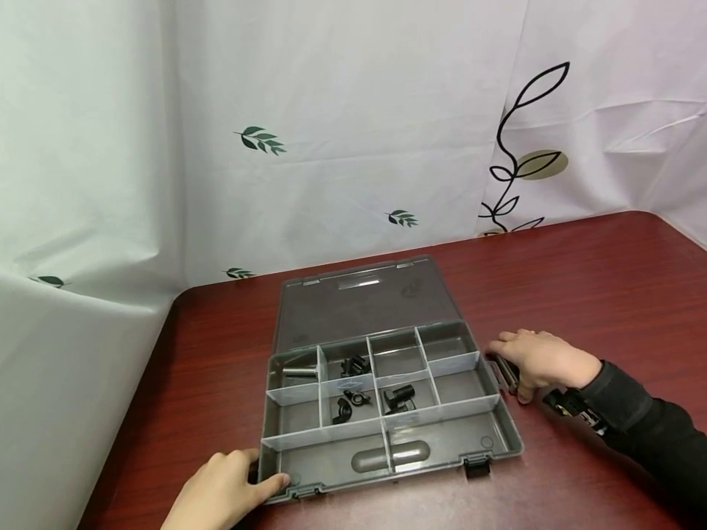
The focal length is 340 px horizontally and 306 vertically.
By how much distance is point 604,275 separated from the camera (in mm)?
574

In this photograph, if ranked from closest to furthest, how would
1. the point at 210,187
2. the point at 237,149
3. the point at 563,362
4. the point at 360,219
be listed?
the point at 563,362
the point at 237,149
the point at 210,187
the point at 360,219

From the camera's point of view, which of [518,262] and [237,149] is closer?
[237,149]

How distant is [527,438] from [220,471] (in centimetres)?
35.3

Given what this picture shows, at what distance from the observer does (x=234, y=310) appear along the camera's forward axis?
26.93 inches

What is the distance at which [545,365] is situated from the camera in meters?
0.352

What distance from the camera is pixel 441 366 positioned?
47.4 cm

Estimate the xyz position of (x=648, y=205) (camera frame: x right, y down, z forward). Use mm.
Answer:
(595, -134, 643)

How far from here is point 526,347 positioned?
38.6 centimetres

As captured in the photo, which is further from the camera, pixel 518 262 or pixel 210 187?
pixel 518 262

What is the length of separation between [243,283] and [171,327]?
15.5 centimetres

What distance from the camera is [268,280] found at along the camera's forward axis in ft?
2.410

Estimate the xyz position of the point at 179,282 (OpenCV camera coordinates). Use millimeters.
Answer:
(-345, 39, 702)

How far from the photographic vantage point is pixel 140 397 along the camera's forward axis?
1.789 feet

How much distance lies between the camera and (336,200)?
593 millimetres

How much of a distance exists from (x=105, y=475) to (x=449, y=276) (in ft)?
2.012

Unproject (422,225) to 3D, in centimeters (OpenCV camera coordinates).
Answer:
(13.4, -8.6, 65.2)

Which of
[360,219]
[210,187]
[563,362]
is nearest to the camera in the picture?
[563,362]

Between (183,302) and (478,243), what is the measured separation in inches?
24.47

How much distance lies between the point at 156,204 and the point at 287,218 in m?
0.198

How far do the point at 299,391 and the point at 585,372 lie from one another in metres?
0.363

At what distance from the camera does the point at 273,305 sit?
0.689 m

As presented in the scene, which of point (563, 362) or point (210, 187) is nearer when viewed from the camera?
point (563, 362)
